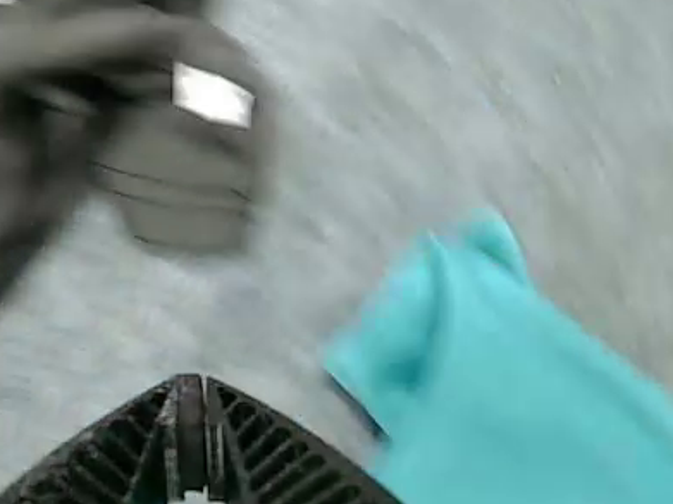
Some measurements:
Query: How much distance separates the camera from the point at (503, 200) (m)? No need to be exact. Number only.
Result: 0.27
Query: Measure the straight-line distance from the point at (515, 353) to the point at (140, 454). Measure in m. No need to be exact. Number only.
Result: 0.17
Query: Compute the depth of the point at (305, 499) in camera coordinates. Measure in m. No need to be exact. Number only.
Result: 0.10
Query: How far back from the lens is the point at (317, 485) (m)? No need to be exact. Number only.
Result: 0.10
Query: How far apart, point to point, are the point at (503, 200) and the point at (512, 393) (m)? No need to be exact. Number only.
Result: 0.06
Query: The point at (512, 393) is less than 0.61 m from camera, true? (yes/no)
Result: yes
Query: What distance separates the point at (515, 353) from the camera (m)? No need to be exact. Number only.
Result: 0.26
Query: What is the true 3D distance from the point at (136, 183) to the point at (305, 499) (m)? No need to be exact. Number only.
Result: 0.16
